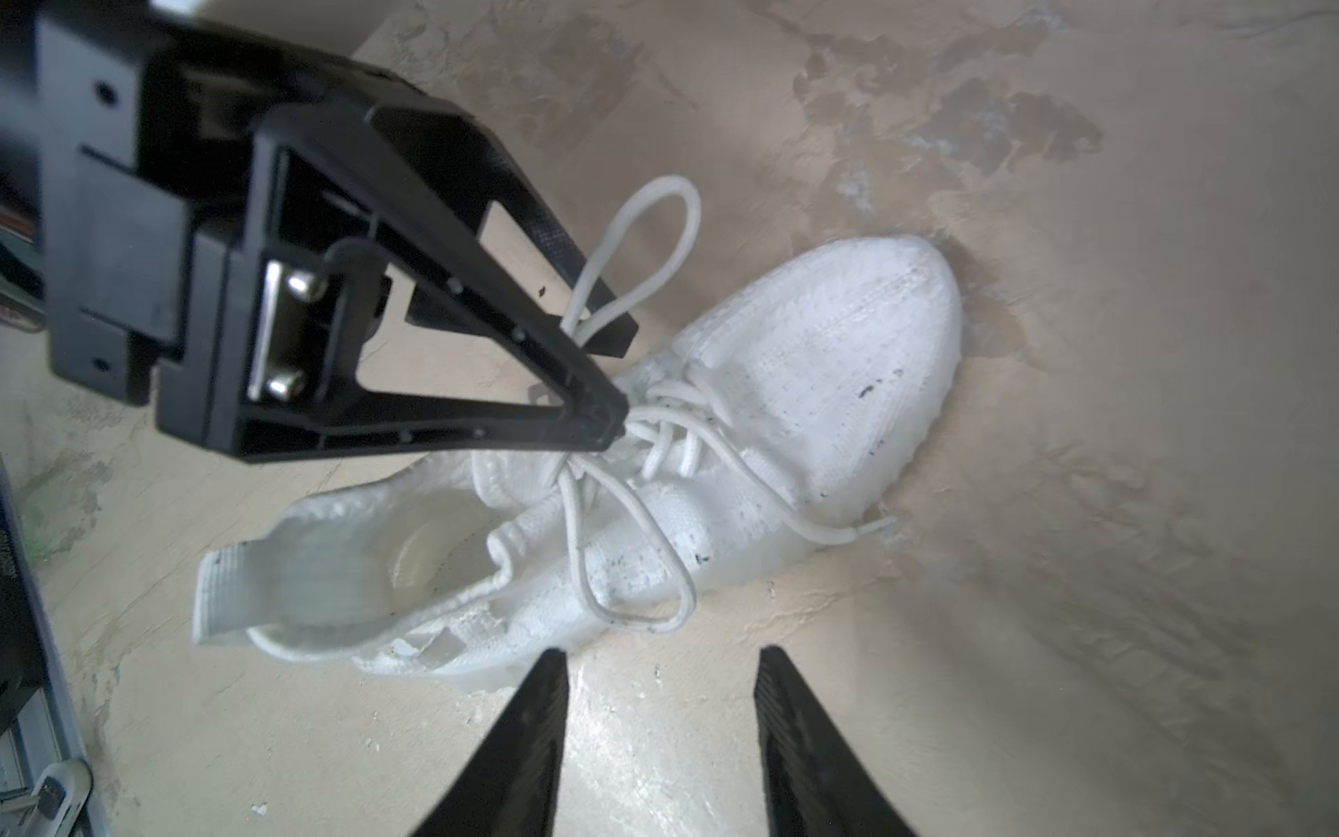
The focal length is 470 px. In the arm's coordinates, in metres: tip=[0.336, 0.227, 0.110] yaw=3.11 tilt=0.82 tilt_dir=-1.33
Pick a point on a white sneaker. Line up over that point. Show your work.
White sneaker: pixel (509, 524)
Spot straight below the gripper: (726, 631)
Offset right in the image ≈ -0.053 m
Offset up in the image ≈ 0.033 m
Image right, in the arm's axes = (cos(yaw), sin(yaw)) = (cos(3.11), sin(3.11)) = (-1.000, 0.032)
Image up, in the arm's axes = (-sin(yaw), cos(yaw)) = (-0.032, -1.000)
Move = offset right × image right + offset up × image up = -0.053 × (-1.000, 0.032) + 0.033 × (-0.032, -1.000) = (0.052, -0.035) m
Goal = tip + move = (0.336, 0.227) + (0.052, -0.035) = (0.388, 0.192) m
Distance to move = √(0.052² + (-0.035)²) = 0.063 m
Lined up before the move (within 0.02 m)? 0.063 ≥ 0.02, so no
